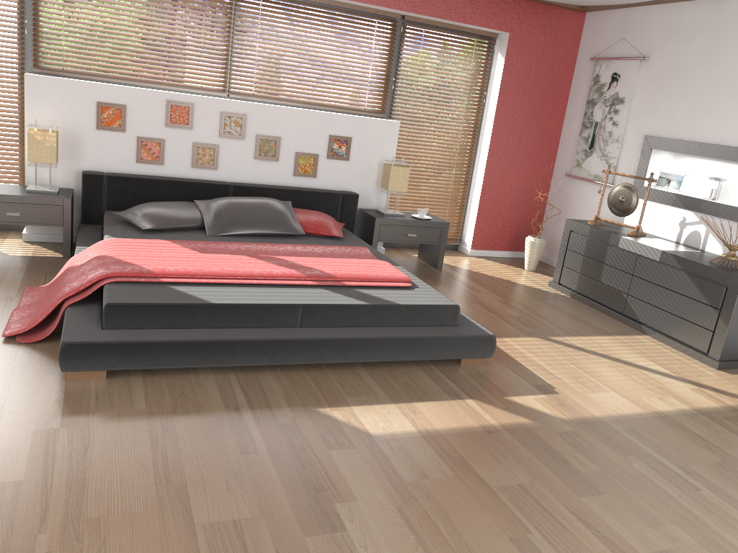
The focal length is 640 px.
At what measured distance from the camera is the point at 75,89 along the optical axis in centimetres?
459

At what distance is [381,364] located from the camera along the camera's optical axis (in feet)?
11.2

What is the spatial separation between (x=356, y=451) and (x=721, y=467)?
1.63 metres

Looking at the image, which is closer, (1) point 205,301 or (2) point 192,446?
(2) point 192,446

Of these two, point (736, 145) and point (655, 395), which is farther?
point (736, 145)

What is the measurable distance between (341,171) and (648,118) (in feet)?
8.56

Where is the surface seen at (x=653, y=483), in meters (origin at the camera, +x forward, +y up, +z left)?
(2.59, -0.84, -1.15)

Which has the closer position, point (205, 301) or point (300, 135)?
point (205, 301)

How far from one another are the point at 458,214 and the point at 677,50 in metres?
2.37

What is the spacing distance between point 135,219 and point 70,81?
47.2 inches

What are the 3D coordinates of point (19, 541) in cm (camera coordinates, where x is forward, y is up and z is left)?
(182, -75, 99)

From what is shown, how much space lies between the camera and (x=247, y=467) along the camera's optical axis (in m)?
2.32

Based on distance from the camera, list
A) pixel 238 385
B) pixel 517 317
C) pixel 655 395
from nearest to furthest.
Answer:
pixel 238 385 < pixel 655 395 < pixel 517 317

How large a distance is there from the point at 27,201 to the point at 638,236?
14.6 ft

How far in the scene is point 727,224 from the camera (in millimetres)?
4635

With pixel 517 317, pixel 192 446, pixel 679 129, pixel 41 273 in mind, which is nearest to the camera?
pixel 192 446

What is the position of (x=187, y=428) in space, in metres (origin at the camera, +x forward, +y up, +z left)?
(2.52, -0.60, 0.72)

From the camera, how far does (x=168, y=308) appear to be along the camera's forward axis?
117 inches

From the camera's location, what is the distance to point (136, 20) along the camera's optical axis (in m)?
4.85

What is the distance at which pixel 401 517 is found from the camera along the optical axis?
2.16m

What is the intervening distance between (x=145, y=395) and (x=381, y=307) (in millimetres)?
1265

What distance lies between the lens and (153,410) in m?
2.62

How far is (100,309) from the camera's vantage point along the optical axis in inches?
123
